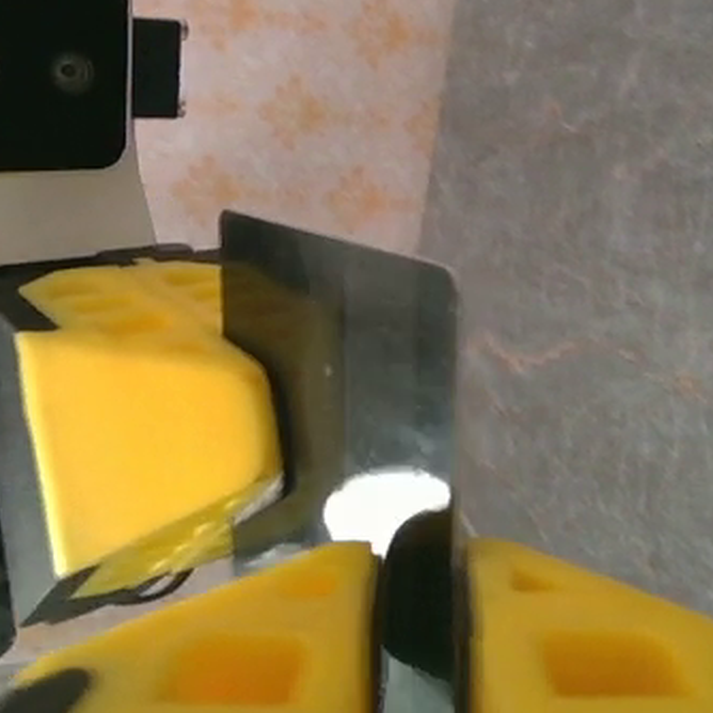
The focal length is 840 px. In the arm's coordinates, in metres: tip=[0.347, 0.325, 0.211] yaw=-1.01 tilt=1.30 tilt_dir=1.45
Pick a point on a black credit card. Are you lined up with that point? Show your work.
Black credit card: pixel (351, 366)
Where the gripper would land if lowered vertically: (423, 575)
Offset right in the image: about -0.001 m
Offset up in the image: about 0.023 m
Image right, in the arm's axes = (cos(yaw), sin(yaw)) = (cos(-1.01), sin(-1.01)) = (0.532, -0.847)
Image up, in the arm's axes = (-sin(yaw), cos(yaw)) = (0.847, 0.532)
Move = offset right * image right + offset up * image up = -0.001 * (0.532, -0.847) + 0.023 * (0.847, 0.532) = (0.019, 0.013) m
Goal = tip + move = (0.347, 0.325) + (0.019, 0.013) = (0.366, 0.338) m
Length of the move = sqrt(0.019^2 + 0.013^2) = 0.023 m
Lined up (within 0.02 m)? 0.023 >= 0.02, so no
